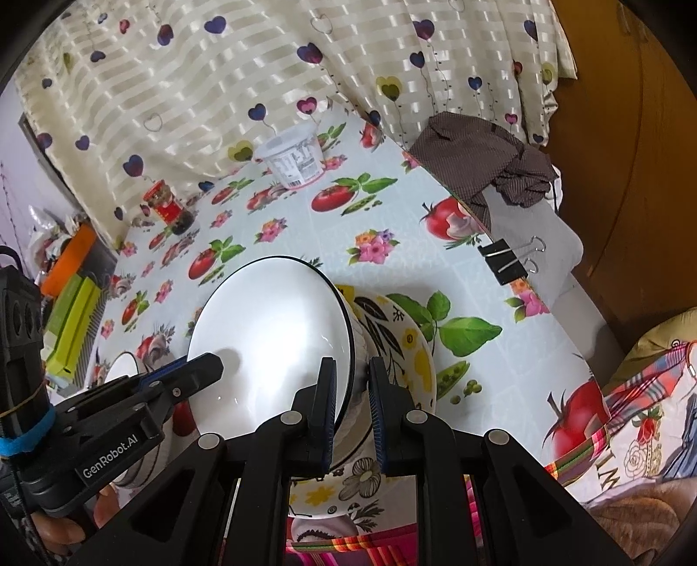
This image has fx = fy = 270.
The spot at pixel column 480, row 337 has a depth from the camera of 0.200m.
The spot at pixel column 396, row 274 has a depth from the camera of 0.265m.
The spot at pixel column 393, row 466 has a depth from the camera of 0.065m.
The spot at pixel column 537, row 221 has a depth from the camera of 0.488m.
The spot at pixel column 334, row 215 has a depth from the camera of 0.357m.
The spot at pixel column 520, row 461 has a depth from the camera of 0.052m.
